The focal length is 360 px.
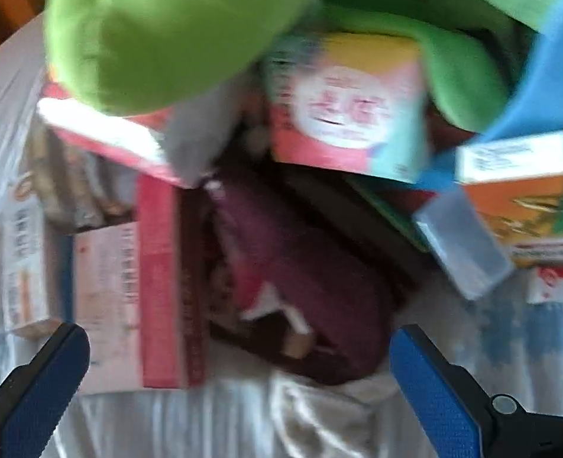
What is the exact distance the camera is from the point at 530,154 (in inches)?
4.82

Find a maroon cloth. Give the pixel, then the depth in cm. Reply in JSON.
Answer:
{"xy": [307, 284], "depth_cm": 18.1}

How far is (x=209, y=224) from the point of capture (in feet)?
0.761

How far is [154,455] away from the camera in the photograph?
7.22 inches

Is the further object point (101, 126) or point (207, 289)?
point (207, 289)

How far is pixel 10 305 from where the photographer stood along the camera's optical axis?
0.207 m

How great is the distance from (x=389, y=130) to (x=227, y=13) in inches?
3.54

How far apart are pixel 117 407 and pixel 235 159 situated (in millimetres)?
173

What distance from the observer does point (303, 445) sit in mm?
182

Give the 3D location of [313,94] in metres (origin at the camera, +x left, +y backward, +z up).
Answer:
(-0.016, -0.167, 0.064)

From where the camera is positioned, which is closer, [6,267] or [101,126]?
[101,126]

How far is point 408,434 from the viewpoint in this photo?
0.590 ft

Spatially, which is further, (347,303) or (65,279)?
(65,279)

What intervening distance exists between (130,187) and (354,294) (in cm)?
16.1

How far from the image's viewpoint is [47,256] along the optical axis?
219 millimetres

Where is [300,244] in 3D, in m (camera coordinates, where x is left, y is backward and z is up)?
(-0.009, -0.185, -0.008)

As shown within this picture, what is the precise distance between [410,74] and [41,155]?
246 millimetres

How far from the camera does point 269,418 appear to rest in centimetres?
19.3
